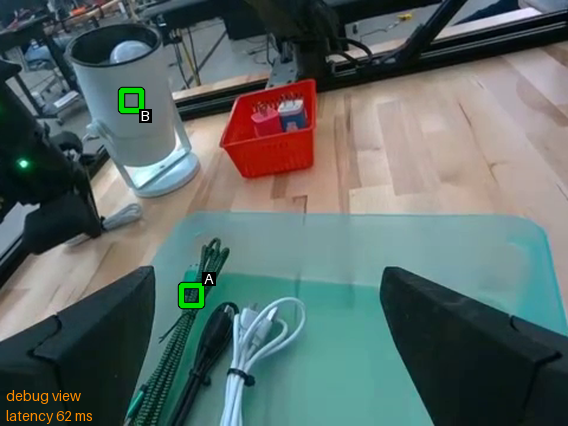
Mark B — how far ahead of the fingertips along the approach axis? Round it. 35 centimetres or so.
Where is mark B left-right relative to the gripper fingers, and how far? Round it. My estimate is 13 centimetres left.
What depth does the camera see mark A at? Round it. Approximately 31 centimetres.
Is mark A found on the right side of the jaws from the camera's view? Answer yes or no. no
